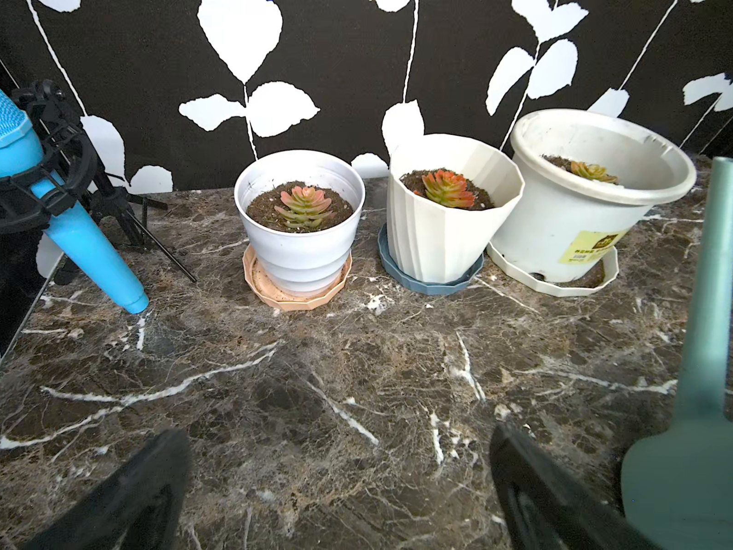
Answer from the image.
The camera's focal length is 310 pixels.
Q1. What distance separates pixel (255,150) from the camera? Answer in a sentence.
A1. In camera coordinates, pixel (255,150) has a depth of 481 millimetres.

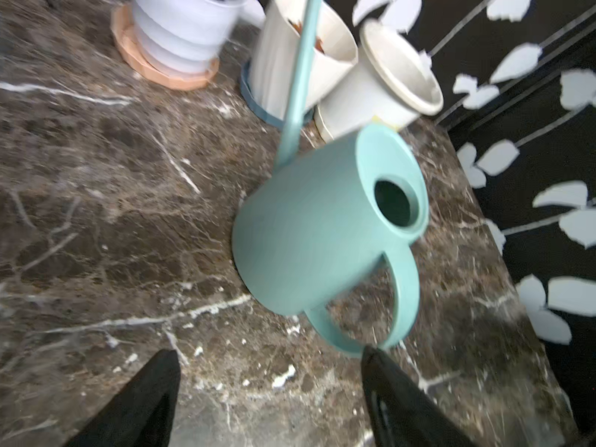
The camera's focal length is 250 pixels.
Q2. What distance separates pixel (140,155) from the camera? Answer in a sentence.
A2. In camera coordinates, pixel (140,155) has a depth of 259 millimetres.

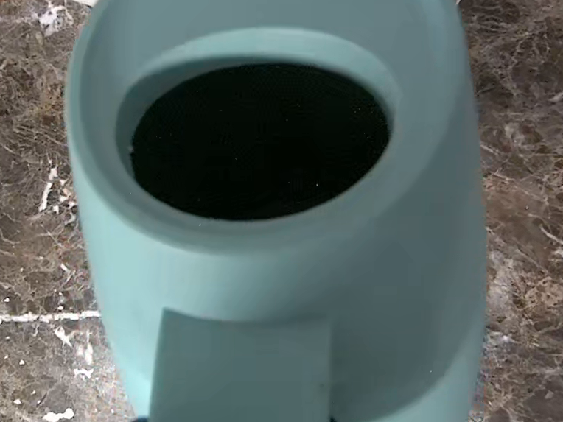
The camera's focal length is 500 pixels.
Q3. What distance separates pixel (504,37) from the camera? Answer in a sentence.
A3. In camera coordinates, pixel (504,37) has a depth of 367 millimetres.

